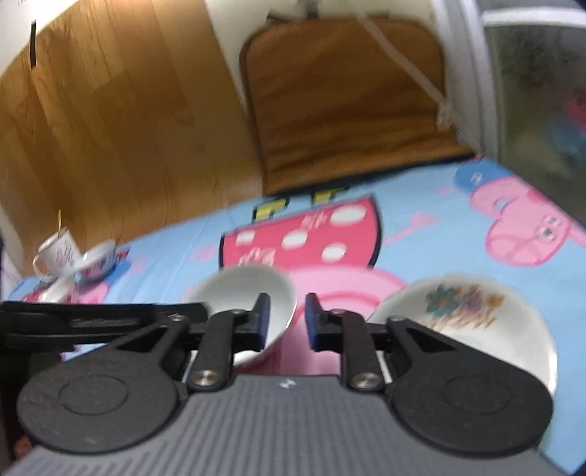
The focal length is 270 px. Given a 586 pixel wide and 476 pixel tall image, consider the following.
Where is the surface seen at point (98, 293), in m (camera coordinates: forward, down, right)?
(0.339, 0.089, -0.283)

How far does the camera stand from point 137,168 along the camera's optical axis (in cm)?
48.1

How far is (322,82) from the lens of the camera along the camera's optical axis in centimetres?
40.3

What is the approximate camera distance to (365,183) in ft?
1.221

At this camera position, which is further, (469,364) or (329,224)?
(329,224)

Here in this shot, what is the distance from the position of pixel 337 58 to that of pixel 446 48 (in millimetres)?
237

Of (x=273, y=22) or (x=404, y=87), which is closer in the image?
(x=273, y=22)

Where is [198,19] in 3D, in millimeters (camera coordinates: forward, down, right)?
(341, -368, -147)

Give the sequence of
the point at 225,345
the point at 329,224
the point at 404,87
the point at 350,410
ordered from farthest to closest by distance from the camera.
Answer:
the point at 404,87 > the point at 329,224 > the point at 225,345 > the point at 350,410

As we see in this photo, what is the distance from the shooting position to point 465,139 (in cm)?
44.1

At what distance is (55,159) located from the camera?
1.453 ft

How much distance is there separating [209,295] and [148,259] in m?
0.250

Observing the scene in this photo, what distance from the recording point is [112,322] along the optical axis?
11.9 centimetres

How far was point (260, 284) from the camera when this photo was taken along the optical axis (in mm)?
175

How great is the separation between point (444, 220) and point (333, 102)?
0.286 meters

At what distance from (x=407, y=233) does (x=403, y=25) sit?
39.8 centimetres

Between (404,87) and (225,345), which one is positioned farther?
(404,87)

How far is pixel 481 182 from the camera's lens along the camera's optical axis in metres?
0.280

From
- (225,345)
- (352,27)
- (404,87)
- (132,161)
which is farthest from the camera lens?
(132,161)

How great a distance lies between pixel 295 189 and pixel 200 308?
0.280 meters

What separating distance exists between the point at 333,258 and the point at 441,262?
0.101 meters

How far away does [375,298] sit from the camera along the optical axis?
0.198 m

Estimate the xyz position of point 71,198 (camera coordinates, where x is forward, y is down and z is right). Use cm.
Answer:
(49.7, -8.6, -50.3)
